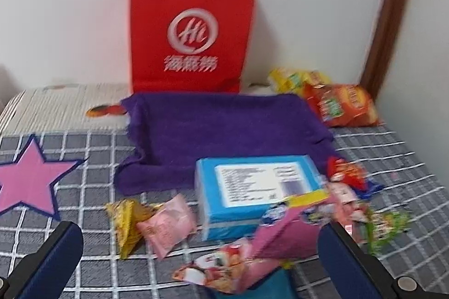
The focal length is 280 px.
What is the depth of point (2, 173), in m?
0.36
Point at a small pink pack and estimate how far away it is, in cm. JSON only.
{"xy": [169, 223], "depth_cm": 30.8}
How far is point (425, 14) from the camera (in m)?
0.51
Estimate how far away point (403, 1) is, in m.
0.57
